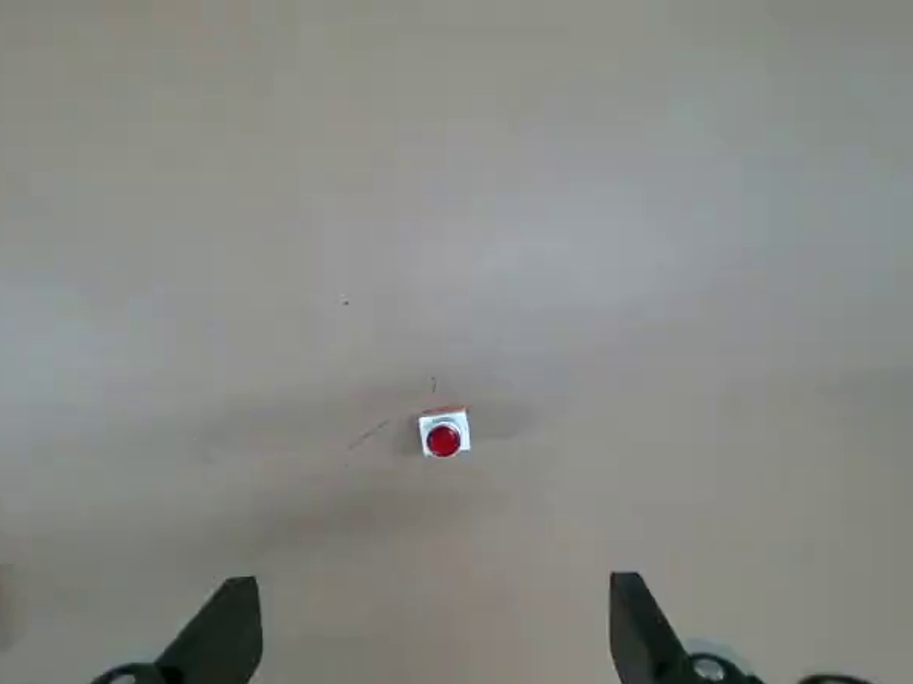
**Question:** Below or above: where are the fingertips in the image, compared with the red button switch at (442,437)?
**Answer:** below

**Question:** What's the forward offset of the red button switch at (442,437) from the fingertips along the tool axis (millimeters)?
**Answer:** 274 mm

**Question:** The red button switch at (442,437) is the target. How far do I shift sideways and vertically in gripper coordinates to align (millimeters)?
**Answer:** 15 mm left / 26 mm down

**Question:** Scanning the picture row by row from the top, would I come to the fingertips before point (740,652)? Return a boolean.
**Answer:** true

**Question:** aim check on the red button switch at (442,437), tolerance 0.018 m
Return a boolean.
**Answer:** false

